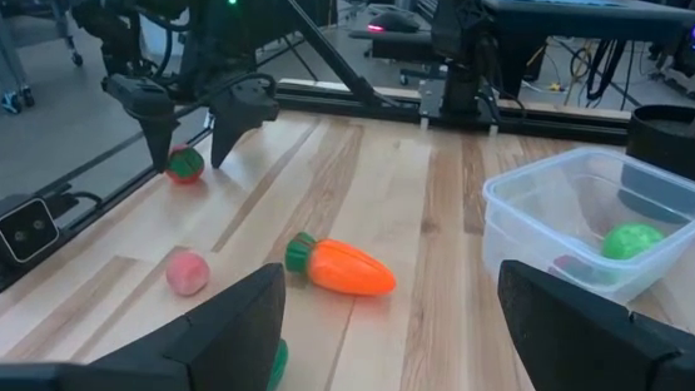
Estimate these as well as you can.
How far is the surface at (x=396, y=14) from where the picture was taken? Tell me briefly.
About 1010 mm.
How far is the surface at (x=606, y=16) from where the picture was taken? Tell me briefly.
About 937 mm.
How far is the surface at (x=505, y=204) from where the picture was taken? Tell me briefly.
About 294 mm.
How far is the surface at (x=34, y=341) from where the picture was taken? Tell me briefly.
About 283 mm.
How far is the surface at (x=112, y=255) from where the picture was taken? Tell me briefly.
About 365 mm.
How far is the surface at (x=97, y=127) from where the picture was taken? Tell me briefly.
About 2886 mm.
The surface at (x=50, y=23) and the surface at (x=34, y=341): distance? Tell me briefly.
Looks like 4688 mm.
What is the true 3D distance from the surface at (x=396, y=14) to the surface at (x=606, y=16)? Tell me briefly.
Roughly 485 mm in a straight line.
